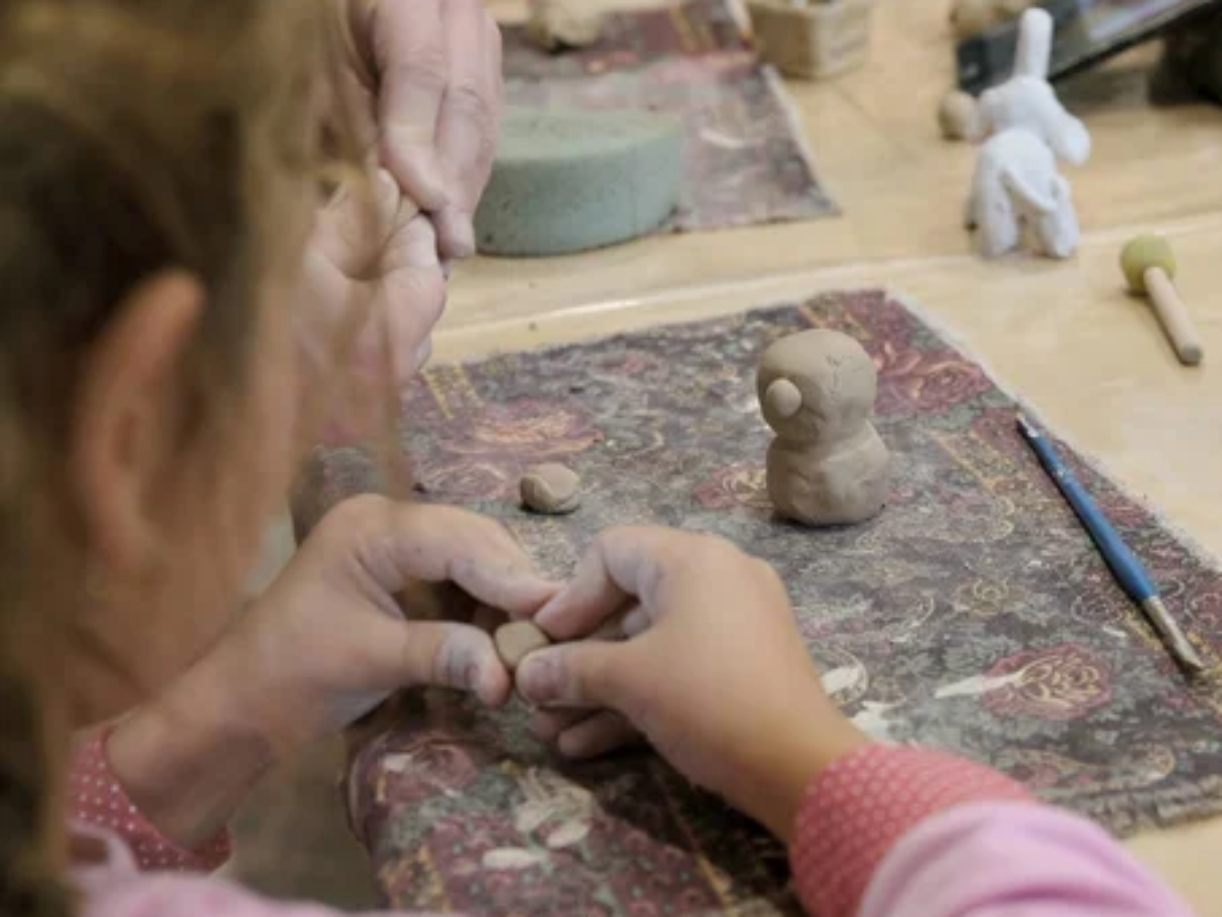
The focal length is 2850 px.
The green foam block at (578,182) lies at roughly 156 centimetres from the camera.
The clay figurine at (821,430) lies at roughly 119 centimetres from the camera.
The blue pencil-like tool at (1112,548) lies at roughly 116 centimetres from the camera.
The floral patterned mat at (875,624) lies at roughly 113 centimetres from the camera.
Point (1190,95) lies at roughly 181 centimetres from the camera.
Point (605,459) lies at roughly 127 centimetres from the camera.
